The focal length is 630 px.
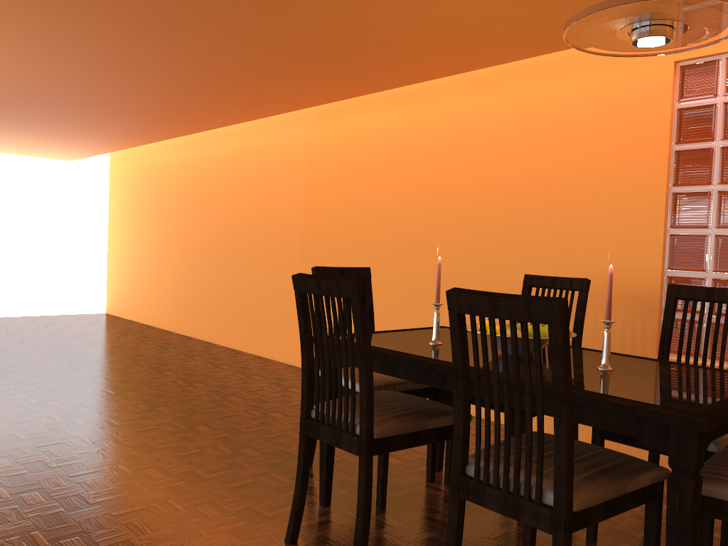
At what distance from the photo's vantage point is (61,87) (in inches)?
139

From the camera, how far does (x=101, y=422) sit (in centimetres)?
300

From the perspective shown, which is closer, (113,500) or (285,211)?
(113,500)

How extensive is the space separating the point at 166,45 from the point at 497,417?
219 centimetres

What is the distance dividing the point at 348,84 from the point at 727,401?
2.40m

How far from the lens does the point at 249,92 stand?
3475 millimetres

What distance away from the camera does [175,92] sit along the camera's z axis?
3562mm

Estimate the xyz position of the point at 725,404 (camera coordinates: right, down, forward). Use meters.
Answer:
(0.78, 0.28, 1.36)

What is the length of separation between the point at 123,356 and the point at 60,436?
200 centimetres

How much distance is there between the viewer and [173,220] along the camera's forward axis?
20.0 feet

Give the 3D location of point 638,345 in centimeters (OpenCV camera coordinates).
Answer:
(119, 32, 275)

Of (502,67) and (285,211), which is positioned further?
(285,211)

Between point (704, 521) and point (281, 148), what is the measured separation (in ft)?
12.4

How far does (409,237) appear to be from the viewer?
3.77 metres

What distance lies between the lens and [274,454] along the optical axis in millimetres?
2646

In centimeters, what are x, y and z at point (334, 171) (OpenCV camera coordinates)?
(-20, -69, 429)

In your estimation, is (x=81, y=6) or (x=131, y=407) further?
(x=131, y=407)

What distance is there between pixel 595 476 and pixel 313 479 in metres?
1.29

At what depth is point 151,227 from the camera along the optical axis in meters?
6.45

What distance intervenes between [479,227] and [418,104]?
873 mm

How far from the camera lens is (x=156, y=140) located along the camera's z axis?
5.29 metres

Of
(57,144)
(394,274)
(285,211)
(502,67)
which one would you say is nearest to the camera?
(502,67)

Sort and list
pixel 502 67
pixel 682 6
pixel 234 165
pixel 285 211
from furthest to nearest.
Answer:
pixel 234 165, pixel 285 211, pixel 502 67, pixel 682 6
